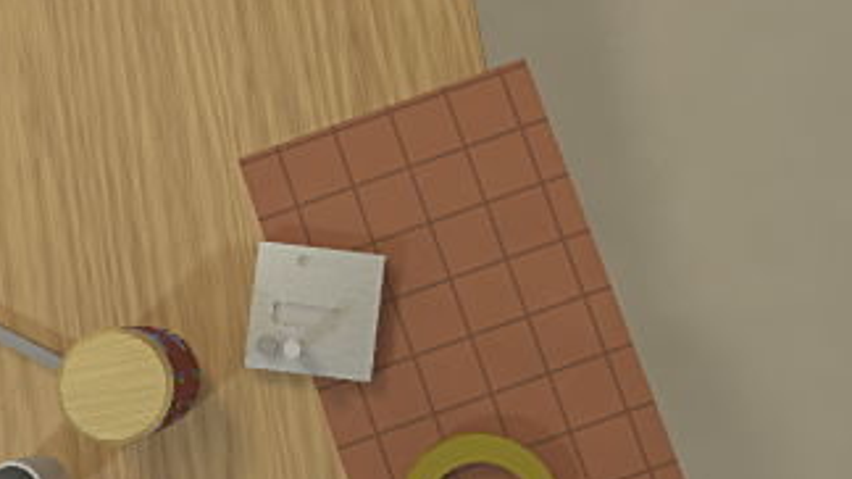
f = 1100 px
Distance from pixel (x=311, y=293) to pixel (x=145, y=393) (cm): 14
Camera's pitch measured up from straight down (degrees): 5
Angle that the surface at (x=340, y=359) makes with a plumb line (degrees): 90
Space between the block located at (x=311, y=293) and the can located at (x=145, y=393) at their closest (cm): 3
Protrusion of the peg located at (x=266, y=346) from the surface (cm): 1
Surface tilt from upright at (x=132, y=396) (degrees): 90
